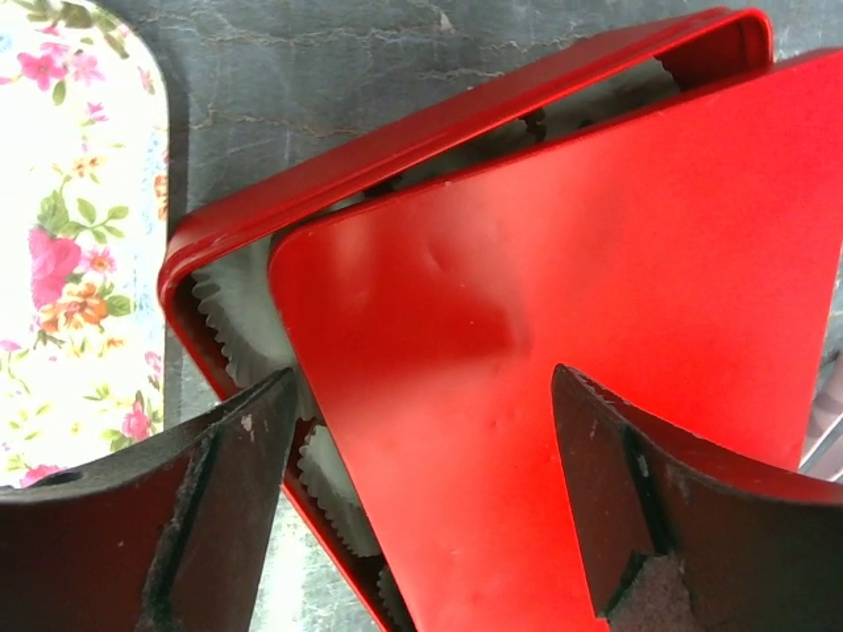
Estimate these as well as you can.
Check whether the crooked lid near (567,263) sits less than 10cm away from the jaw tips.
yes
